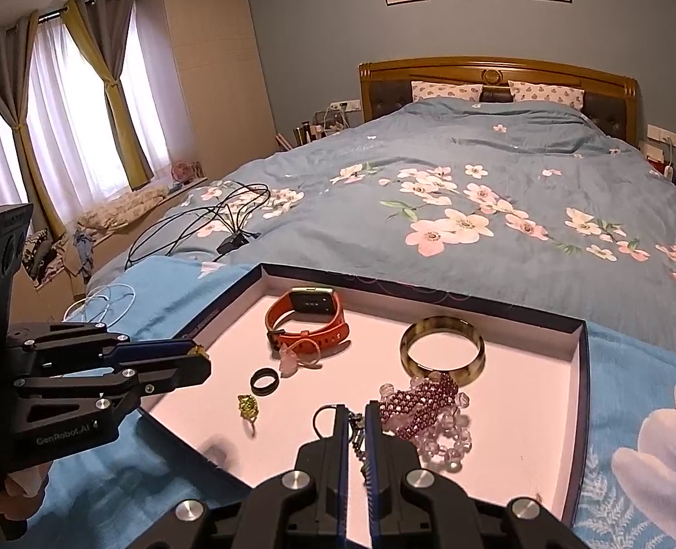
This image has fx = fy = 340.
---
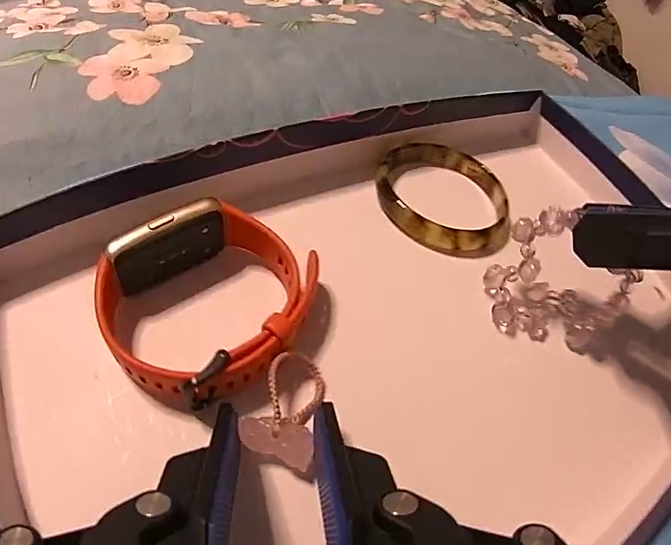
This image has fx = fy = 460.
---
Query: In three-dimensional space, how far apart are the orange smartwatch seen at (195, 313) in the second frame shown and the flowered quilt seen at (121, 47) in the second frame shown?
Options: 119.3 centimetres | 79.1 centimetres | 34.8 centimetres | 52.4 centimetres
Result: 34.8 centimetres
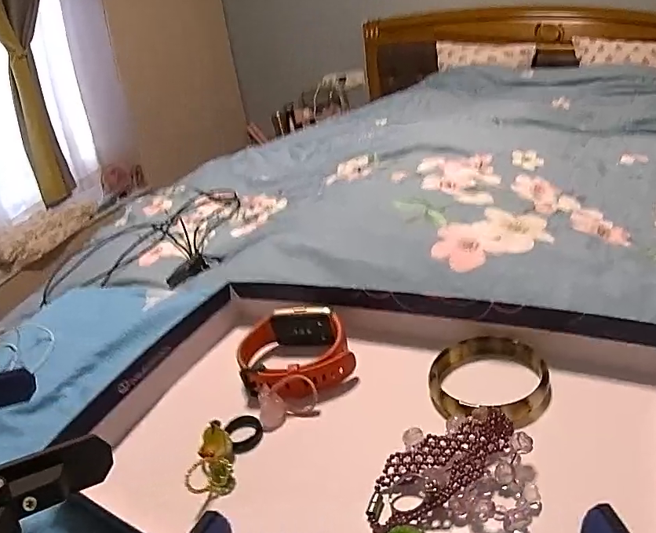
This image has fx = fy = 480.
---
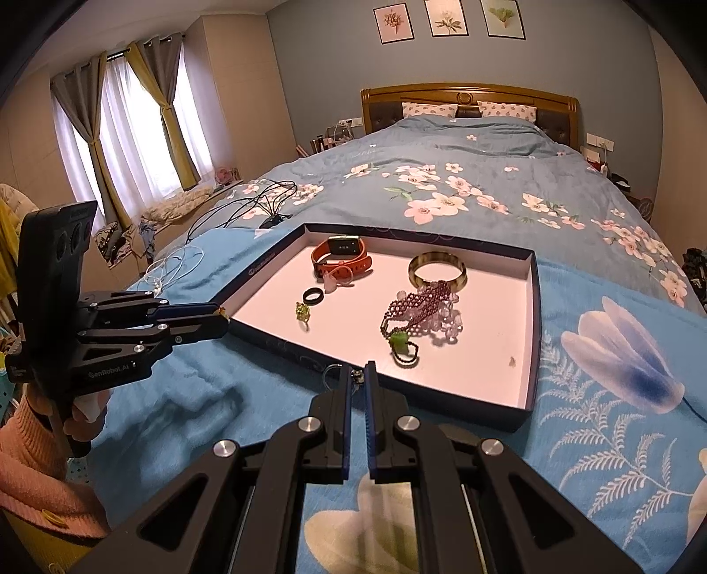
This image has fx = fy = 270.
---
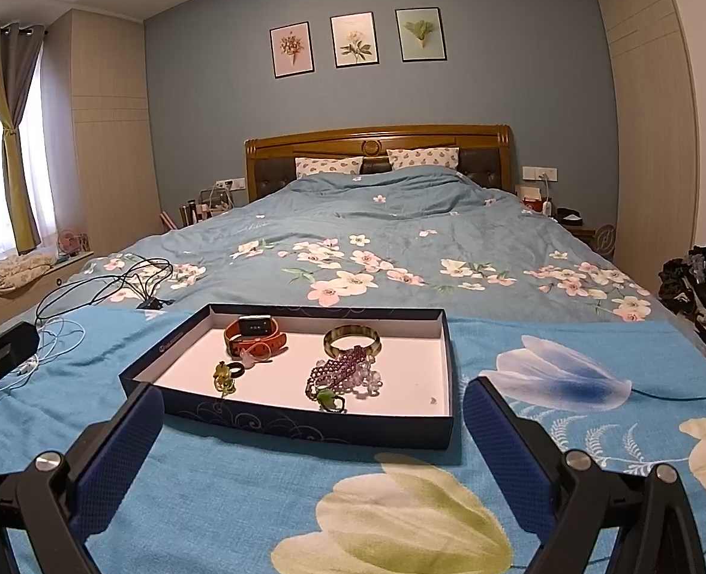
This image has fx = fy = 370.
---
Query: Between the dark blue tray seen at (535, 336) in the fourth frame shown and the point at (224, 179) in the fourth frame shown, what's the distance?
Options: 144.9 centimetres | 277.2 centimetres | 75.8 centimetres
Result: 277.2 centimetres
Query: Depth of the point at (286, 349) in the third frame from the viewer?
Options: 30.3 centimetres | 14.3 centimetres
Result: 30.3 centimetres
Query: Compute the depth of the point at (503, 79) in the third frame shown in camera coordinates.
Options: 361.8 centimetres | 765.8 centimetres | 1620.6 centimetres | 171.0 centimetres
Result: 171.0 centimetres
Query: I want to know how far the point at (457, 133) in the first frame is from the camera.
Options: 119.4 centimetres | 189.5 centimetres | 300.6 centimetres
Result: 119.4 centimetres
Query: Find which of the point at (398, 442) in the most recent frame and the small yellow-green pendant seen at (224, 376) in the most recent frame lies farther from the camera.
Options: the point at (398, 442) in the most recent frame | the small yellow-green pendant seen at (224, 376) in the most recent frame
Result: the small yellow-green pendant seen at (224, 376) in the most recent frame
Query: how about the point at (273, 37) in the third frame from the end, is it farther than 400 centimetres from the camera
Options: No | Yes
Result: No
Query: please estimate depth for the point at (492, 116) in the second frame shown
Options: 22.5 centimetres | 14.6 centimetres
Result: 22.5 centimetres
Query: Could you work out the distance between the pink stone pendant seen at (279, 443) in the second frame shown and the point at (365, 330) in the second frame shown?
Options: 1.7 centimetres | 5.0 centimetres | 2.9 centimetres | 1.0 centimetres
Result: 5.0 centimetres
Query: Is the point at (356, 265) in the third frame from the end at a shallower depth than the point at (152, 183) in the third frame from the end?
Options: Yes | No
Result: Yes
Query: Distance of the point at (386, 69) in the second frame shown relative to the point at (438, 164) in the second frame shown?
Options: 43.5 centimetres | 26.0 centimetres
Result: 26.0 centimetres
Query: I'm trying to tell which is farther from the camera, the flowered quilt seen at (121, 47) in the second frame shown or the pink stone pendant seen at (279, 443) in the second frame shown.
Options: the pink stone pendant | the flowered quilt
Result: the flowered quilt
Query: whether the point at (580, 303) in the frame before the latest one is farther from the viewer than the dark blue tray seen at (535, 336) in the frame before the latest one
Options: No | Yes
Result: Yes
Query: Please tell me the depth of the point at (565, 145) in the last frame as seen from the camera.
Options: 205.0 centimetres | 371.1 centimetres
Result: 205.0 centimetres
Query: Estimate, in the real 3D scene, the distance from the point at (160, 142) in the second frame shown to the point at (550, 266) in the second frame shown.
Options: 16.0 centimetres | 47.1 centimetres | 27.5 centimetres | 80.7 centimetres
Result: 27.5 centimetres
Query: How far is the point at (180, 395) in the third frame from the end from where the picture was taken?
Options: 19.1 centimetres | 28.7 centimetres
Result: 28.7 centimetres
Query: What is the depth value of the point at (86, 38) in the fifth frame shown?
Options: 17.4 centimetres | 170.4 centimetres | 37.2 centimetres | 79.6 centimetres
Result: 170.4 centimetres
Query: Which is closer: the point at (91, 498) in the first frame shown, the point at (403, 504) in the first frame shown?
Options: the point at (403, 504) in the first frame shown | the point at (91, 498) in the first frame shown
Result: the point at (403, 504) in the first frame shown
